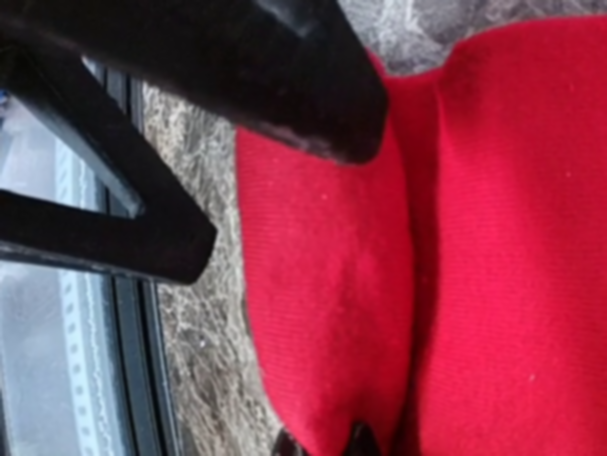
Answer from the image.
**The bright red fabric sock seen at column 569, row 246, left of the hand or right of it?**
Hmm, right.

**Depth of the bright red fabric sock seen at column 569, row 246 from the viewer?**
About 6.0 cm.

